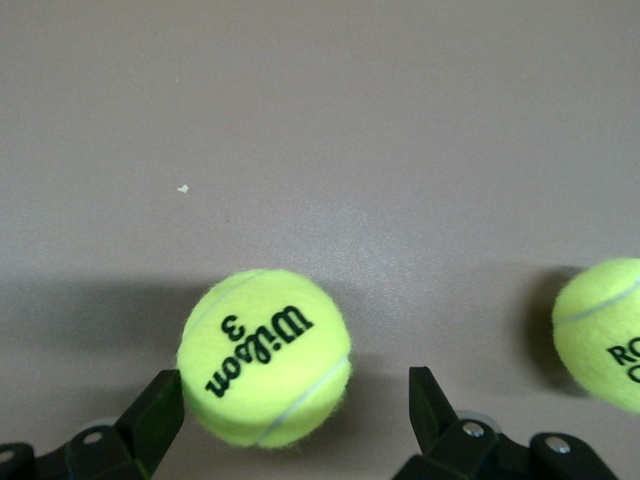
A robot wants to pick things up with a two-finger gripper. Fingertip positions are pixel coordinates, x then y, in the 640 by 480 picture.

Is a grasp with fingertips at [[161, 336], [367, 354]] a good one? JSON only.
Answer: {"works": true}

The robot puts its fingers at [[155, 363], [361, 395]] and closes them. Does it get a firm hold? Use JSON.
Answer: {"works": true}

